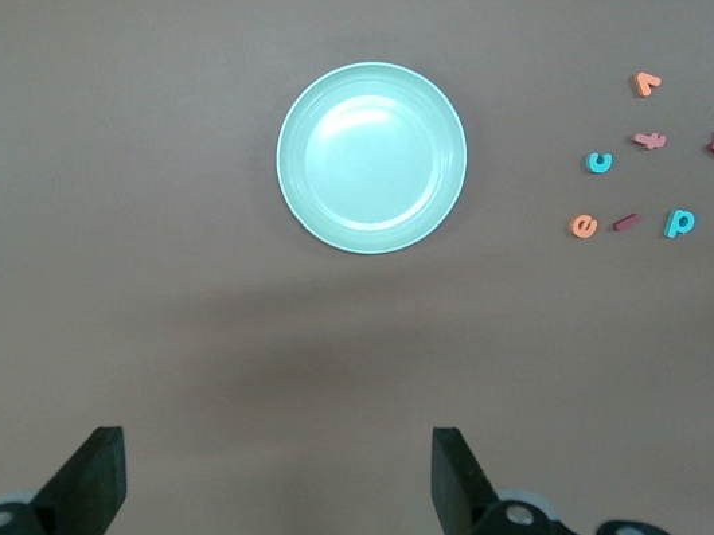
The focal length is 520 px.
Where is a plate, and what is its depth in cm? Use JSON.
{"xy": [371, 141], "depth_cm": 55.8}
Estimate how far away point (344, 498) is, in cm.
61.9
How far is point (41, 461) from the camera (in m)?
0.61
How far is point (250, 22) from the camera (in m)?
0.55
